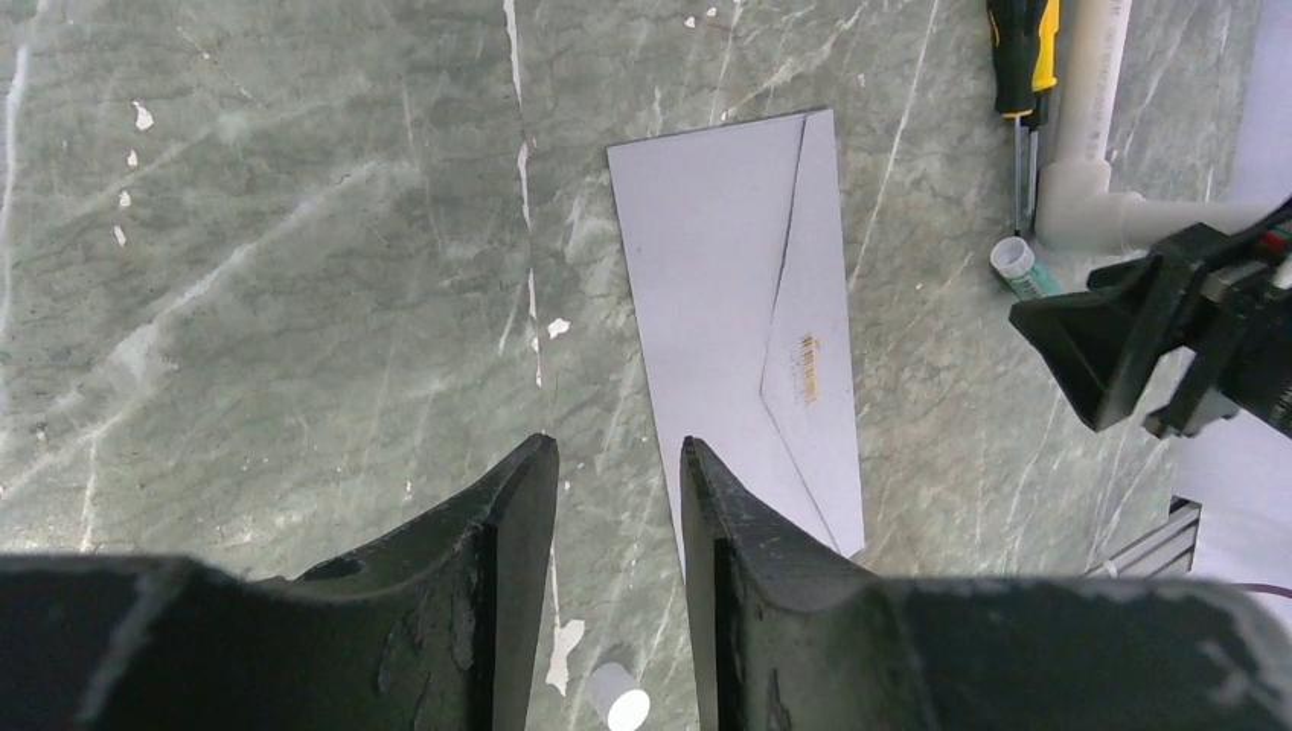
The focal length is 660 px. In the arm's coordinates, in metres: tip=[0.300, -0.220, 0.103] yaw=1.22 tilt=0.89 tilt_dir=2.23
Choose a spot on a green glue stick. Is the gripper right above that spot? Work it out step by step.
Green glue stick: pixel (1015, 262)
Going straight down, the gripper lands at: (480, 381)
Offset right in the picture: about 0.299 m
Offset up in the picture: about 0.041 m
Picture right, in the arm's axes = (cos(yaw), sin(yaw)) = (cos(1.22), sin(1.22)) = (0.344, 0.939)
Picture up, in the arm's axes = (-sin(yaw), cos(yaw)) = (-0.939, 0.344)
Move = offset right * picture right + offset up * picture up = 0.299 * (0.344, 0.939) + 0.041 * (-0.939, 0.344) = (0.064, 0.295) m
Target = tip + move = (0.300, -0.220) + (0.064, 0.295) = (0.364, 0.075) m
Length of the move = sqrt(0.064^2 + 0.295^2) = 0.302 m
Lined up (within 0.02 m)? 0.302 >= 0.02, so no
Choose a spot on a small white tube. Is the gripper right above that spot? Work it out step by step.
Small white tube: pixel (616, 696)
Going straight down, the gripper lands at: (480, 381)
Offset right in the picture: about 0.047 m
Offset up in the picture: about -0.131 m
Picture right, in the arm's axes = (cos(yaw), sin(yaw)) = (cos(1.22), sin(1.22)) = (0.344, 0.939)
Picture up, in the arm's axes = (-sin(yaw), cos(yaw)) = (-0.939, 0.344)
Move = offset right * picture right + offset up * picture up = 0.047 * (0.344, 0.939) + (-0.131) * (-0.939, 0.344) = (0.139, -0.001) m
Target = tip + move = (0.300, -0.220) + (0.139, -0.001) = (0.439, -0.221) m
Length of the move = sqrt(0.139^2 + (-0.001)^2) = 0.139 m
Lined up (within 0.02 m)? 0.139 >= 0.02, so no
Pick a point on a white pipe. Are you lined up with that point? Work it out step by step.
White pipe: pixel (1096, 221)
Going straight down, the gripper lands at: (480, 381)
Offset right in the picture: about 0.322 m
Offset up in the picture: about 0.063 m
Picture right, in the arm's axes = (cos(yaw), sin(yaw)) = (cos(1.22), sin(1.22)) = (0.344, 0.939)
Picture up, in the arm's axes = (-sin(yaw), cos(yaw)) = (-0.939, 0.344)
Move = offset right * picture right + offset up * picture up = 0.322 * (0.344, 0.939) + 0.063 * (-0.939, 0.344) = (0.052, 0.324) m
Target = tip + move = (0.300, -0.220) + (0.052, 0.324) = (0.352, 0.104) m
Length of the move = sqrt(0.052^2 + 0.324^2) = 0.328 m
Lined up (within 0.02 m)? 0.328 >= 0.02, so no
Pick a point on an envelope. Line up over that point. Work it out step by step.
Envelope: pixel (729, 189)
Going straight down, the gripper lands at: (480, 381)
Offset right in the picture: about 0.102 m
Offset up in the picture: about 0.069 m
Picture right, in the arm's axes = (cos(yaw), sin(yaw)) = (cos(1.22), sin(1.22)) = (0.344, 0.939)
Picture up, in the arm's axes = (-sin(yaw), cos(yaw)) = (-0.939, 0.344)
Move = offset right * picture right + offset up * picture up = 0.102 * (0.344, 0.939) + 0.069 * (-0.939, 0.344) = (-0.030, 0.120) m
Target = tip + move = (0.300, -0.220) + (-0.030, 0.120) = (0.270, -0.100) m
Length of the move = sqrt((-0.030)^2 + 0.120^2) = 0.124 m
Lined up before moving (within 0.02 m)? 0.124 >= 0.02, so no
